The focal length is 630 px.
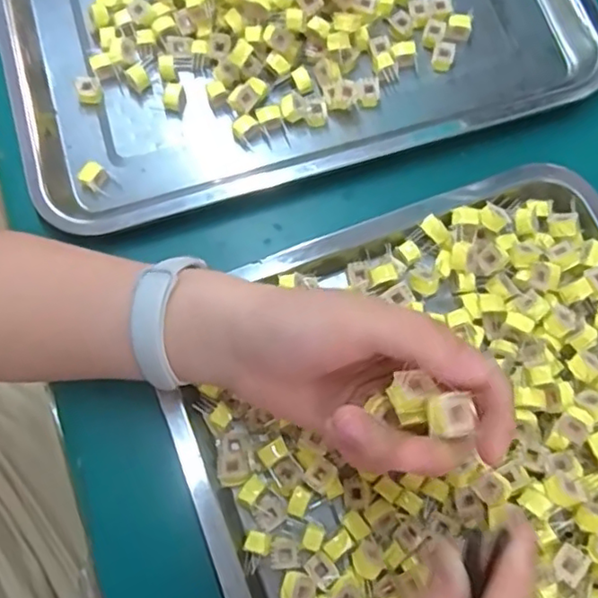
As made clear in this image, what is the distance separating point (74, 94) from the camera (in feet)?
1.402

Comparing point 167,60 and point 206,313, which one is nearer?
point 206,313

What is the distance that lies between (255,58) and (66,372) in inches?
9.35

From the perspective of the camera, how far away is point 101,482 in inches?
14.82

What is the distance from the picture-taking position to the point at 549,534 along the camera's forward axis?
1.074ft

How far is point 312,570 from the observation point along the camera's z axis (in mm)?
347

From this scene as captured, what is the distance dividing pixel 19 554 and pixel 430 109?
1.452 feet

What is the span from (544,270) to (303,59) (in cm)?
21.0

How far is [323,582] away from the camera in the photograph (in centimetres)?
34.3

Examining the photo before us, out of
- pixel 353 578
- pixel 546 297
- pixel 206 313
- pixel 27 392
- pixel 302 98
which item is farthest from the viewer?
pixel 27 392

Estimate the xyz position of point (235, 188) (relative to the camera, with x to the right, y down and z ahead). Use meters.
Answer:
(-0.040, -0.071, 0.395)

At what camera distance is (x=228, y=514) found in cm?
36.1

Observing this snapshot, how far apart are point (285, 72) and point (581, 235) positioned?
21.6 centimetres

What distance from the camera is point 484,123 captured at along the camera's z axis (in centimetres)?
40.6

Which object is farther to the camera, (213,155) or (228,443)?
(213,155)

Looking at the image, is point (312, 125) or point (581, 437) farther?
point (312, 125)

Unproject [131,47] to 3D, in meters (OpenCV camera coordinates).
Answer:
(-0.113, -0.171, 0.418)

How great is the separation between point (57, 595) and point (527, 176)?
454 mm

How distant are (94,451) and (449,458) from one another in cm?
22.1

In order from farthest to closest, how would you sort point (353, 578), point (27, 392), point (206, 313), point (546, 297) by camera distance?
point (27, 392) → point (546, 297) → point (353, 578) → point (206, 313)

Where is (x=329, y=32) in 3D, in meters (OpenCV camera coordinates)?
(0.020, -0.178, 0.414)

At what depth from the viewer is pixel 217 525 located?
34.8 centimetres

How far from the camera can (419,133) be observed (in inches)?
16.02
